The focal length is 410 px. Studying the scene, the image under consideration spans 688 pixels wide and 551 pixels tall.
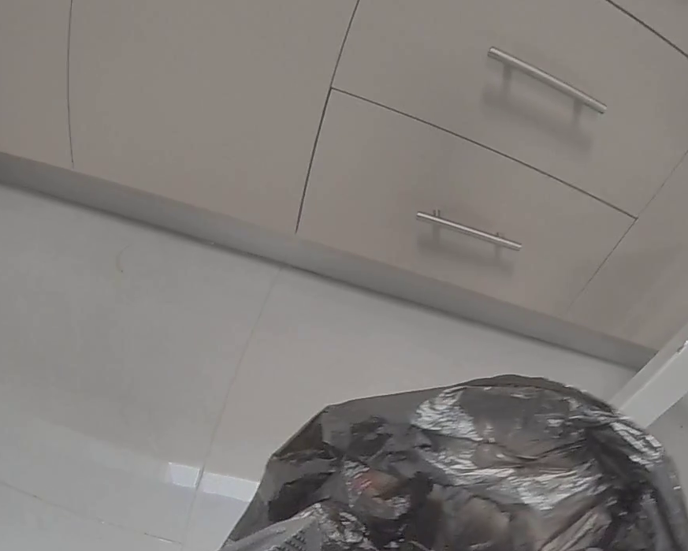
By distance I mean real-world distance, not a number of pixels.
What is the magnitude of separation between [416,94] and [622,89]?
249 millimetres

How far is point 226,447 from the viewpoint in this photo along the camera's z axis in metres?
0.483

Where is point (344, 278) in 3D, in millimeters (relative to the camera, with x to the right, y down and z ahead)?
(-1, 5, 746)

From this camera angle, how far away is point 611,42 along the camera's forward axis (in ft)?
1.193

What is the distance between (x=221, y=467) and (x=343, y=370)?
0.719 feet

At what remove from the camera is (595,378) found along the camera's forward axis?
27.29 inches

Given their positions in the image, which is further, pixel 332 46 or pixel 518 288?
pixel 518 288

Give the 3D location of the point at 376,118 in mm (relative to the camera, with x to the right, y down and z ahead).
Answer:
(31, -191, 497)

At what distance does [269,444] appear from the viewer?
0.498 metres

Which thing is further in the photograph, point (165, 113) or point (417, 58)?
point (165, 113)

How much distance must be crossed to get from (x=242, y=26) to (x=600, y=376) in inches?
33.29

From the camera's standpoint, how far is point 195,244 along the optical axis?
0.737 metres

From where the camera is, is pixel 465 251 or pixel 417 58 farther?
pixel 465 251

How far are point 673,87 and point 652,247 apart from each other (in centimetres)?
25.4

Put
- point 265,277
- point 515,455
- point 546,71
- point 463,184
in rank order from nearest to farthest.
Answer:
point 515,455
point 546,71
point 463,184
point 265,277

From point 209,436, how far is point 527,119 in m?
0.543

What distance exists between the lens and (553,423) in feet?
0.476

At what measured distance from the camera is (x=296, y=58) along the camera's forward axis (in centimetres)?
47.3

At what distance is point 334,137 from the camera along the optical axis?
0.524 meters

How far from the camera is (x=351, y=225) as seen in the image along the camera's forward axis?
60.0cm

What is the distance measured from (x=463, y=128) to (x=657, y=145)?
259 mm

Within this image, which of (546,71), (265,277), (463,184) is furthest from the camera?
(265,277)

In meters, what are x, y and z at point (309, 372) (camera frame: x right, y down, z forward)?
(-0.053, 0.135, 0.590)
